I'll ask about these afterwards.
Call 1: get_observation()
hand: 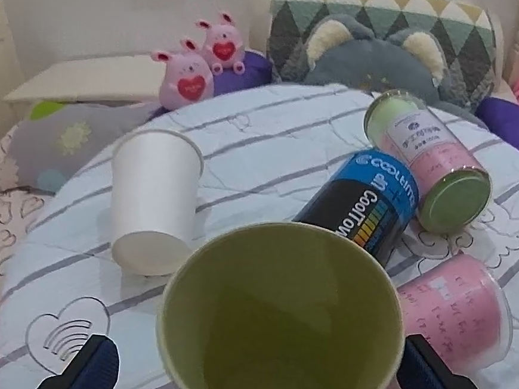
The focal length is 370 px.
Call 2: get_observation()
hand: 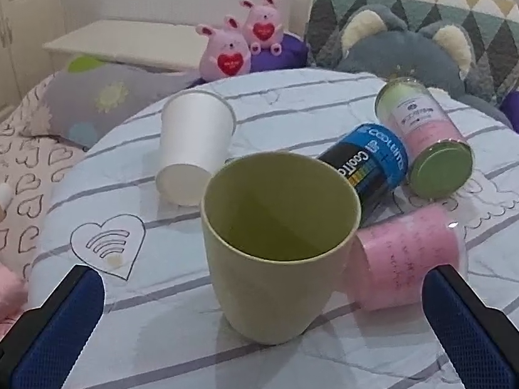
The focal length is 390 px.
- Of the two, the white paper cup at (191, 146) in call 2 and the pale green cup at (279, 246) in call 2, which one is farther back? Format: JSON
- {"answer": "white paper cup"}
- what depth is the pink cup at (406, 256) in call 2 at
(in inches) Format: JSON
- {"answer_in": 8.6}
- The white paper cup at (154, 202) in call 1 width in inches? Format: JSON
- {"answer_in": 2.3}
